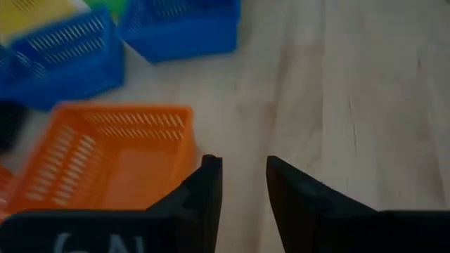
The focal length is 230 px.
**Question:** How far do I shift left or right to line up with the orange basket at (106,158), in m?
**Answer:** Left 0.147 metres

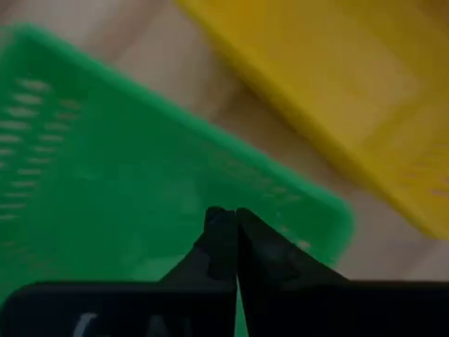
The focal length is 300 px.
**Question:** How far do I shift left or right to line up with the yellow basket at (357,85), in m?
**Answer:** Right 0.072 metres

